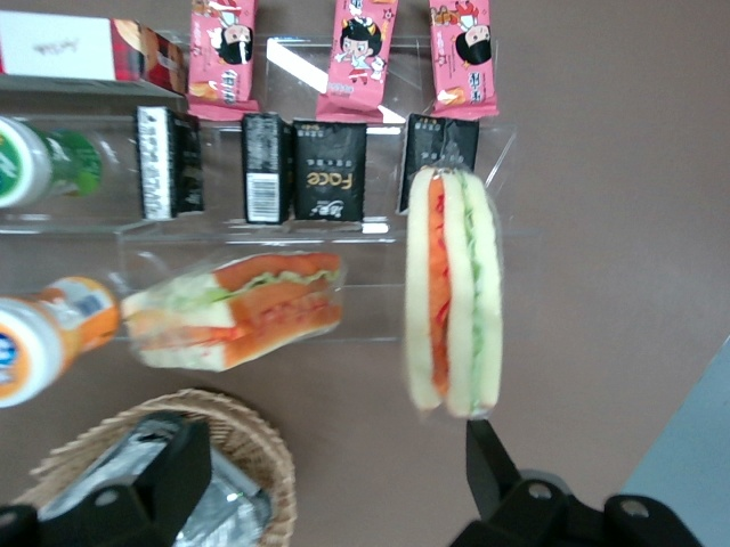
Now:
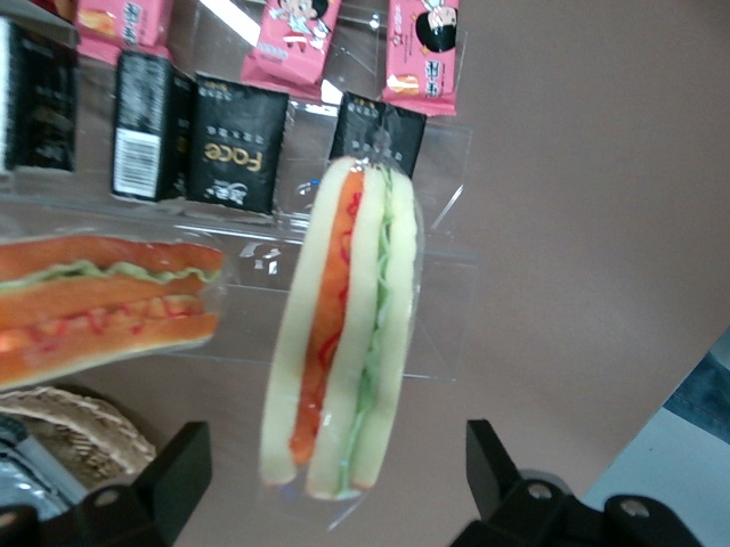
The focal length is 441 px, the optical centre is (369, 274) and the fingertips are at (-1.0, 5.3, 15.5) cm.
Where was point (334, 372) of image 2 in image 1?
[451, 329]
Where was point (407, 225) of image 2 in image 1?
[484, 213]
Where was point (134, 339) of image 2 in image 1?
[299, 326]
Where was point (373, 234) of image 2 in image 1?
[460, 224]
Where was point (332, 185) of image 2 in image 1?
[420, 192]
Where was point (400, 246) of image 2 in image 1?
[482, 231]
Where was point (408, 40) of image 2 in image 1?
[451, 59]
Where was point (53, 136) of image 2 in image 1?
[193, 186]
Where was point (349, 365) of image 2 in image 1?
[461, 324]
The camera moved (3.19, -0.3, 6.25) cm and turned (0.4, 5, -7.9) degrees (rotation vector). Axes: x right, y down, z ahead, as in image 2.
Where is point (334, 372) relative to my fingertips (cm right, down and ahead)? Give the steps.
Same point in image 1: (451, 329)
Lens distortion: small
Corrected for the turn = (451, 329) rotated by (-0.4, -5, 7.9) degrees = (403, 339)
Shift in x = 403 - 334 = 69 px
Pixels from centre = 403 - 369 = 34 px
Depth = (focal length * move right - pixels from centre * move ahead) / shift = (441 * 3.19 - 34 * 6.25) / 69 = (1406.79 - 212.5) / 69 = 1194.29 / 69 = 17.3 cm
Right of the camera = (x - centre x) * depth / focal length = (334 - 369) * 17.3 / 441 = -1.4 cm
Down from the camera = (y - centre y) * depth / focal length = (372 - 274) * 17.3 / 441 = 3.8 cm
Offset = (right, down, depth) - fingertips = (-1.4, 3.8, 17.3) - (-1.0, 5.3, 15.5) = (-0.4, -1.5, 1.8) cm
If I closed now, would that point be between the fingertips? no
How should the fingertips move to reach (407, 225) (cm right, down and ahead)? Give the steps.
Same point in image 1: (484, 213)
Lens distortion: small
Corrected for the turn = (484, 213) rotated by (-0.4, -5, 7.9) degrees = (451, 231)
Shift in x = 451 - 407 = 44 px
Pixels from centre = 451 - 369 = 82 px
Depth = (focal length * move right - pixels from centre * move ahead) / shift = (441 * 3.19 - 82 * 6.25) / 44 = (1406.79 - 512.5) / 44 = 894.29 / 44 = 20.3 cm
Right of the camera = (x - centre x) * depth / focal length = (407 - 369) * 20.3 / 441 = 1.7 cm
Down from the camera = (y - centre y) * depth / focal length = (225 - 274) * 20.3 / 441 = -2.3 cm
Offset = (right, down, depth) - fingertips = (1.7, -2.3, 20.3) - (-1.0, 5.3, 15.5) = (2.7, -7.6, 4.8) cm
If I closed now, would that point be between the fingertips? no
